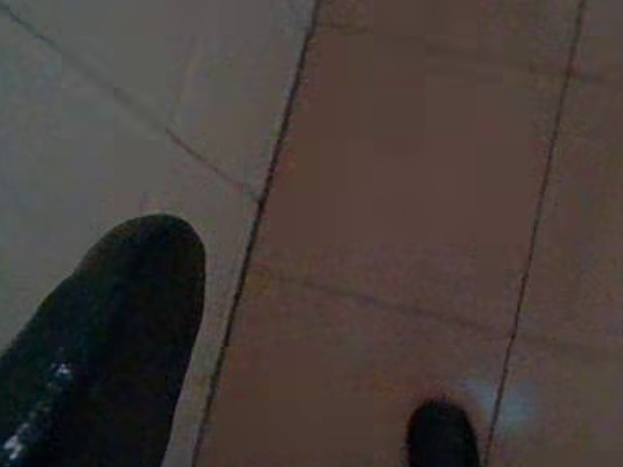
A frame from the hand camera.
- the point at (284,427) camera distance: 69.3 cm
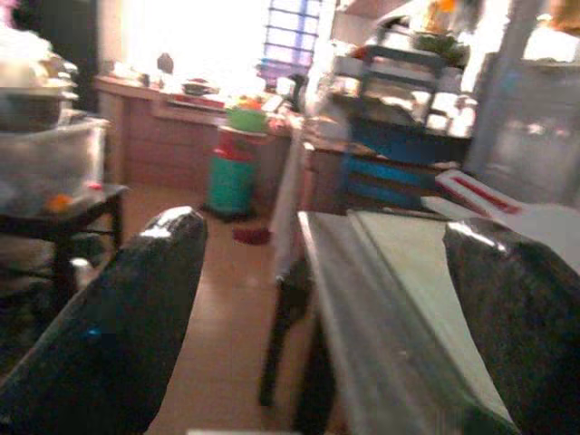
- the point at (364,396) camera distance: 23.1 cm
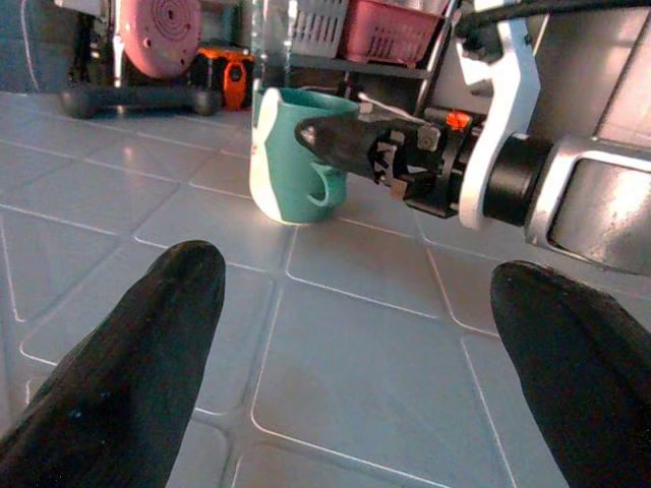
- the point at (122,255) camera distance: 25.6 cm
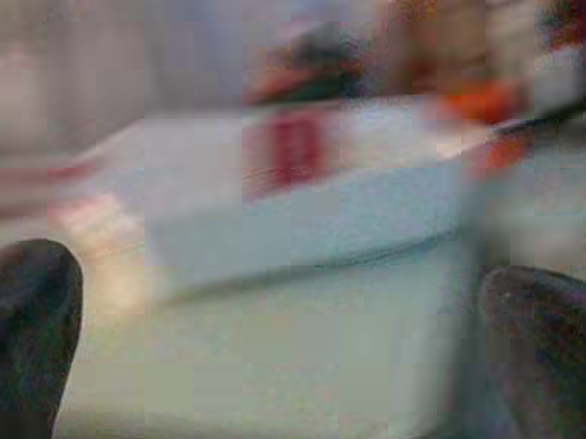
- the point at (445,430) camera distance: 19.8 cm
